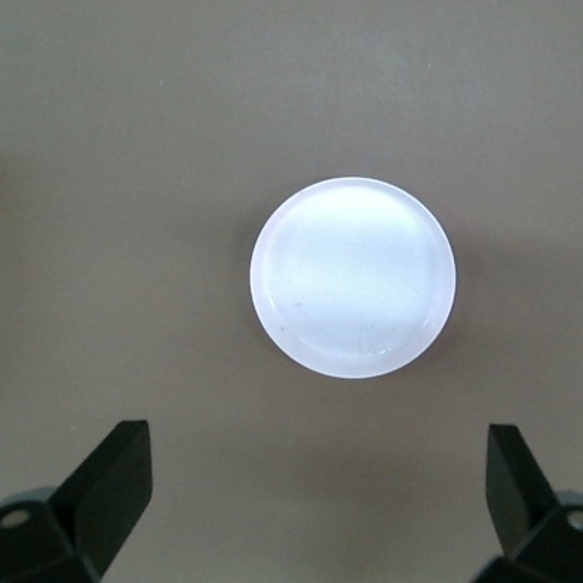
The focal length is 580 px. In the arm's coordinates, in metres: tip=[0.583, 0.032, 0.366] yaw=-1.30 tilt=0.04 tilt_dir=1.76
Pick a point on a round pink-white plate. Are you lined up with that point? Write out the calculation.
Round pink-white plate: pixel (353, 276)
Where the gripper would land: (364, 249)
Offset right in the picture ≈ -0.010 m
Offset up in the picture ≈ -0.024 m
Picture right, in the arm's axes = (cos(yaw), sin(yaw)) = (cos(-1.30), sin(-1.30)) = (0.267, -0.964)
Picture up, in the arm's axes = (-sin(yaw), cos(yaw)) = (0.964, 0.267)
Move = offset right × picture right + offset up × picture up = -0.010 × (0.267, -0.964) + (-0.024) × (0.964, 0.267) = (-0.026, 0.003) m
New position = tip + move = (0.583, 0.032) + (-0.026, 0.003) = (0.557, 0.035) m
Distance to move = √((-0.026)² + 0.003²) = 0.026 m
Lined up (within 0.02 m)? 0.026 ≥ 0.02, so no
